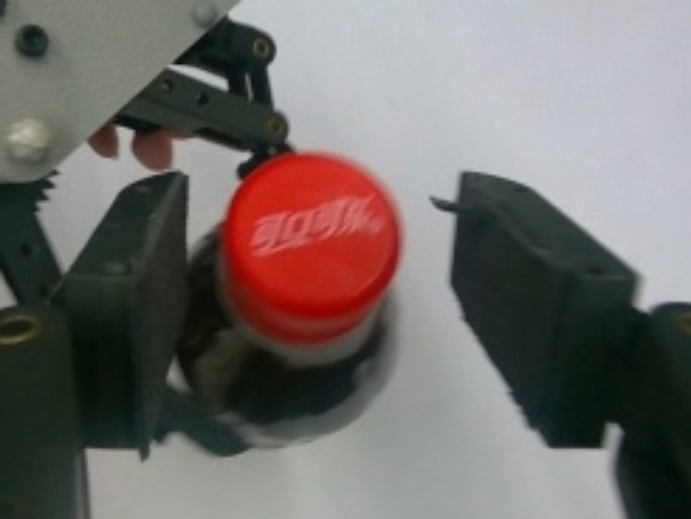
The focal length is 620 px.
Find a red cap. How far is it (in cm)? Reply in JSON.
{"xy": [311, 229], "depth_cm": 10.9}
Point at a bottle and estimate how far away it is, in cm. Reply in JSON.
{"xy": [328, 362], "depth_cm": 13.2}
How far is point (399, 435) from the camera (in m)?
0.29
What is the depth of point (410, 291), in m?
0.31
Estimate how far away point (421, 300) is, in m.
0.31
